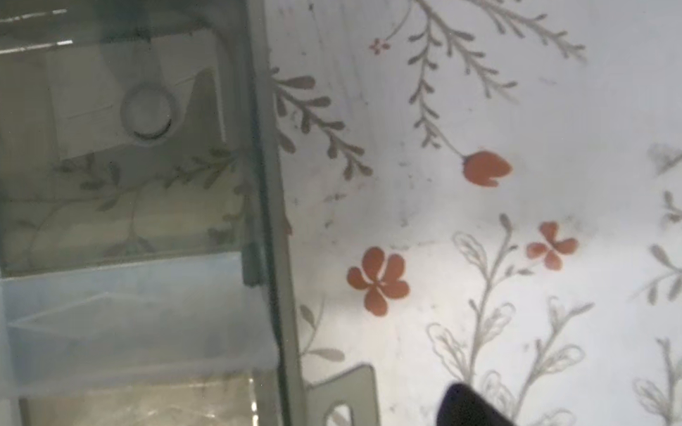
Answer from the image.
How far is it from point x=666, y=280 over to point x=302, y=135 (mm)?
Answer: ~103 millimetres
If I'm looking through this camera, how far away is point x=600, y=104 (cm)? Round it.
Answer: ~14 centimetres
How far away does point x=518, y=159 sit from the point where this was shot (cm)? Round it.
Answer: ~14 centimetres
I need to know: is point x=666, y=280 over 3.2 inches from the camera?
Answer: Yes
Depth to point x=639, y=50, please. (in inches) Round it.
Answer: ~6 inches
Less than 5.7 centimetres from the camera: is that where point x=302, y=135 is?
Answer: No
